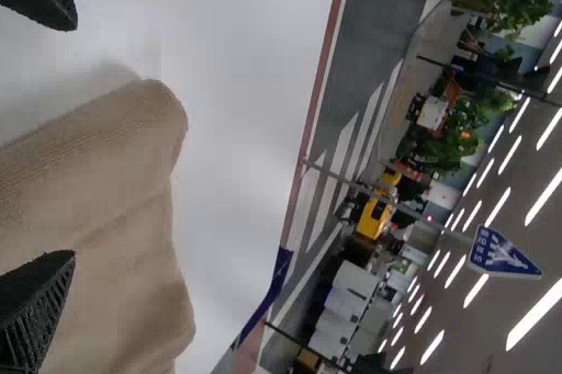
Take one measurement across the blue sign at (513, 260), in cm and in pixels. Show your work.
Actual size ≈ 50.2 cm
Opposite edges: (472, 245), (540, 270)
Apparent size = √((540 − 472)² + (270 − 245)²) = 72 px
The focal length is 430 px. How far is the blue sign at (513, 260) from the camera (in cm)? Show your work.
Depth = focal length × actual size ÷ apparent size = 430 × 50.2 ÷ 72 = 299.8 cm
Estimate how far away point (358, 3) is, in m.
3.49
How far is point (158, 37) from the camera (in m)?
0.33
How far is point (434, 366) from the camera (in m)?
6.87
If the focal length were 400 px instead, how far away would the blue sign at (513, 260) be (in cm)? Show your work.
Depth = focal length × actual size ÷ apparent size = 400 × 50.2 ÷ 72 = 278.9 cm
